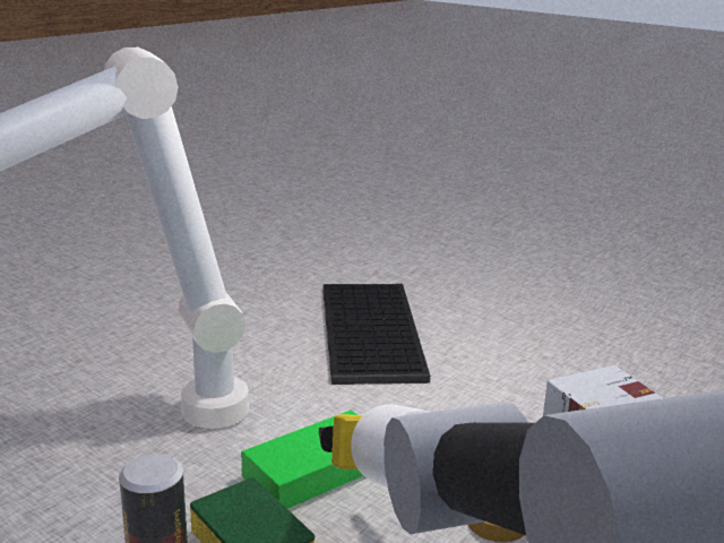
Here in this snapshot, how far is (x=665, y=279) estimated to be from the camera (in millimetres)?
1511

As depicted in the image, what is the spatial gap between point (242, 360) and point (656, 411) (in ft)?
2.921

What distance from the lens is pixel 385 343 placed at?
4.031 feet

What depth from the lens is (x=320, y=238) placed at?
1.653 meters

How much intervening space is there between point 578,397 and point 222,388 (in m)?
0.477

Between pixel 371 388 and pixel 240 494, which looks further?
pixel 371 388

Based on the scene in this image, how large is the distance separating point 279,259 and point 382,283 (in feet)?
0.662

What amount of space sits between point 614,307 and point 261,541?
791 mm

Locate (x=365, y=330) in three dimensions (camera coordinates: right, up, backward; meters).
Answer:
(0.006, -0.085, -1.261)

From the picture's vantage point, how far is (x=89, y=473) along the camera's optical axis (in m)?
0.961

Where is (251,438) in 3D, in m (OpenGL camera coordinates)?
(-0.129, -0.195, -1.032)

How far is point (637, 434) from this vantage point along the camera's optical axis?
13.71 inches

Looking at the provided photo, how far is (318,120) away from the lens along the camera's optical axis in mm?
2545

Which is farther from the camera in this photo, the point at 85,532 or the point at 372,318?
the point at 372,318

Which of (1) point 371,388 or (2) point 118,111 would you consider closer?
(2) point 118,111

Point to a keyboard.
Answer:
(372, 335)

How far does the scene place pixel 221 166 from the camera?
6.811ft

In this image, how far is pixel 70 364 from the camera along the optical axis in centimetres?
118.2
